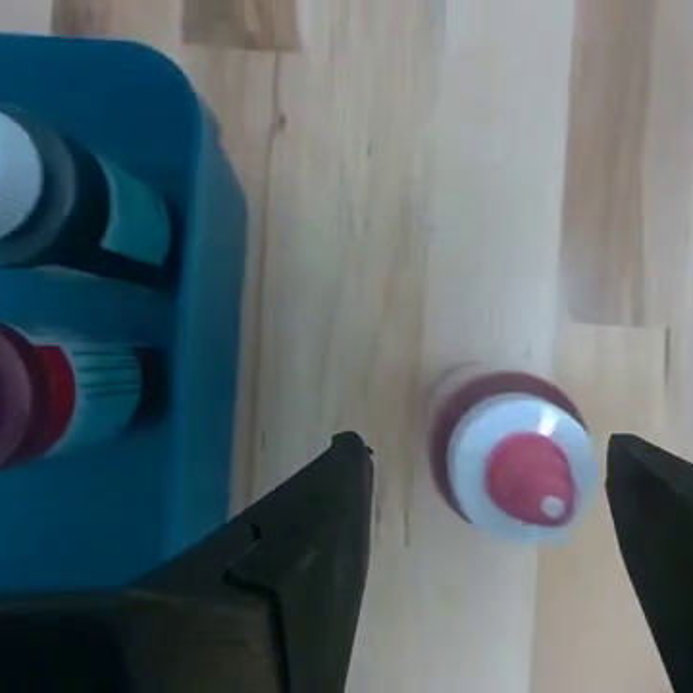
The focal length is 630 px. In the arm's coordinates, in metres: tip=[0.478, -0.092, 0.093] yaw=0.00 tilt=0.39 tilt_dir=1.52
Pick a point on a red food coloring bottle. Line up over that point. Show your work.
Red food coloring bottle: pixel (514, 472)
Spot straight below the gripper: (491, 455)
Offset right in the picture ≈ 0.004 m
Offset up in the picture ≈ -0.002 m
Picture right, in the arm's axes = (cos(yaw), sin(yaw)) = (cos(0.00), sin(0.00)) = (1.000, 0.000)
Picture up, in the arm's axes = (-sin(yaw), cos(yaw)) = (0.000, 1.000)
Move = offset right · picture right + offset up · picture up = 0.004 · (1.000, 0.000) + (-0.002) · (0.000, 1.000) = (0.004, -0.002) m
Goal = tip + move = (0.478, -0.092) + (0.004, -0.002) = (0.482, -0.094) m
Length of the move = √(0.004² + (-0.002)²) = 0.004 m
Already lined up (within 0.02 m)? 0.004 < 0.02, so yes
